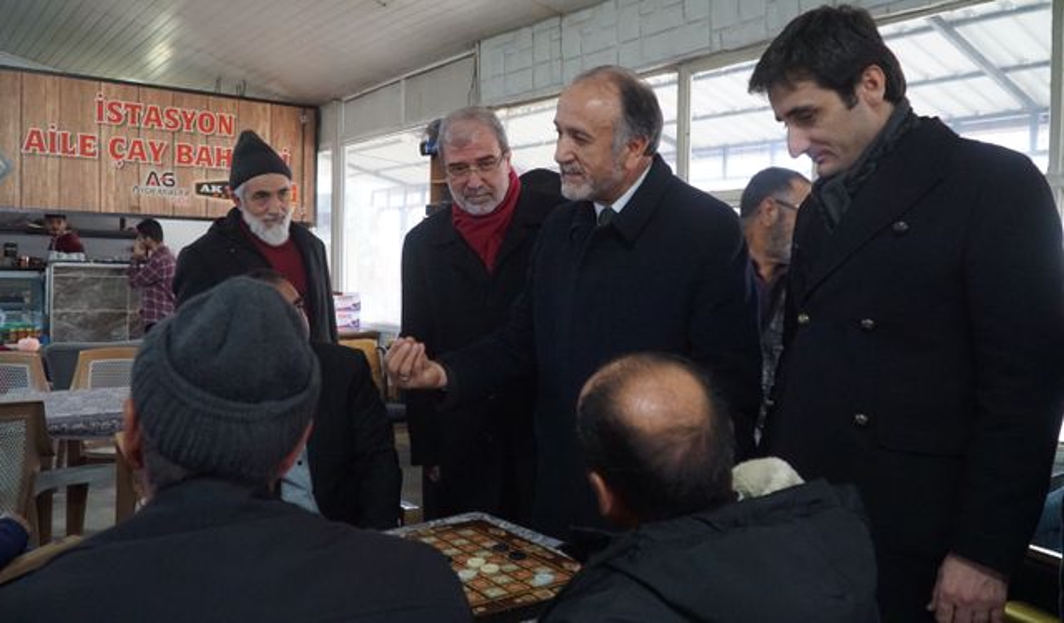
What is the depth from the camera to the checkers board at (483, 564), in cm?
167.4
